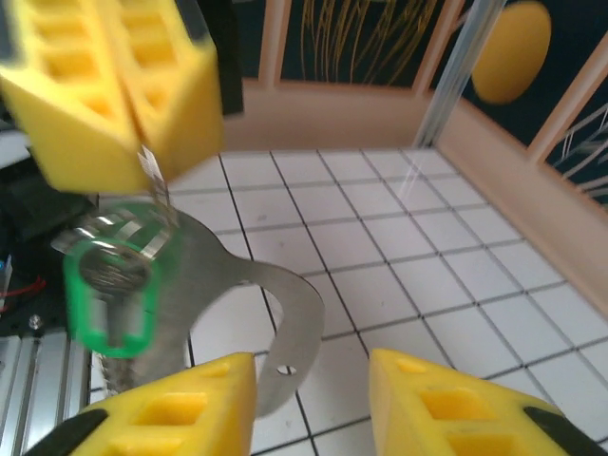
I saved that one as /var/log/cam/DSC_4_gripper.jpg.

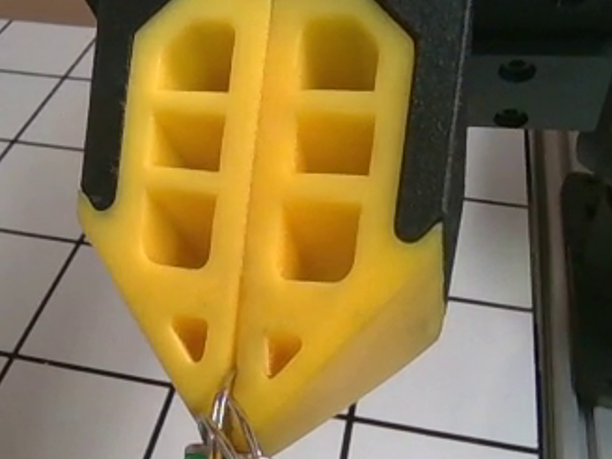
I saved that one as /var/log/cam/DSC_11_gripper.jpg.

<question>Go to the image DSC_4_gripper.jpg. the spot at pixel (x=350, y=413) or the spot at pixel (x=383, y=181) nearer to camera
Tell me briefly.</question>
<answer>That would be the spot at pixel (x=350, y=413).</answer>
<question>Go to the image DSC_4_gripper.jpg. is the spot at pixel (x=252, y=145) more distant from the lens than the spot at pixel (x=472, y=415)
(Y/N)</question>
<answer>Y</answer>
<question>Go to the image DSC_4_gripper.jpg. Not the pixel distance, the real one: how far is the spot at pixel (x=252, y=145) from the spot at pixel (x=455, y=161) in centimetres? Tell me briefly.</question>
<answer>Estimated: 47.3 cm.</answer>
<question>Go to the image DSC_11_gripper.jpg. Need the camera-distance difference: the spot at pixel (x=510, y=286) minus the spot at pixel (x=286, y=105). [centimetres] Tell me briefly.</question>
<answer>The spot at pixel (x=510, y=286) sits 37.7 cm further back.</answer>
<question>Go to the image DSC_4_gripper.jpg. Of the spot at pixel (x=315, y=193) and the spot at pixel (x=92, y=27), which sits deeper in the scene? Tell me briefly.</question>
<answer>It's the spot at pixel (x=315, y=193).</answer>
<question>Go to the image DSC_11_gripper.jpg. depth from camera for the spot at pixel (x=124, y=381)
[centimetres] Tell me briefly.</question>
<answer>The camera is 41.2 cm from the spot at pixel (x=124, y=381).</answer>
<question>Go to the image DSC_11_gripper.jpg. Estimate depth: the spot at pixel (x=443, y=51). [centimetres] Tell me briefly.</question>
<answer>Its depth is about 9.4 cm.</answer>
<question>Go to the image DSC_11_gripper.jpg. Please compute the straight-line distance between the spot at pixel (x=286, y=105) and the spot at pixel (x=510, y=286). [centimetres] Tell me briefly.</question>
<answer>I'd say 40.2 cm.</answer>
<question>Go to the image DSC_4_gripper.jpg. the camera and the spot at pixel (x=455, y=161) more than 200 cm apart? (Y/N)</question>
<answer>N</answer>
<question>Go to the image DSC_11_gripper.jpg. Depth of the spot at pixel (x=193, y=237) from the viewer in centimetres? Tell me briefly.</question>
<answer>The spot at pixel (x=193, y=237) sits about 10.7 cm away.</answer>
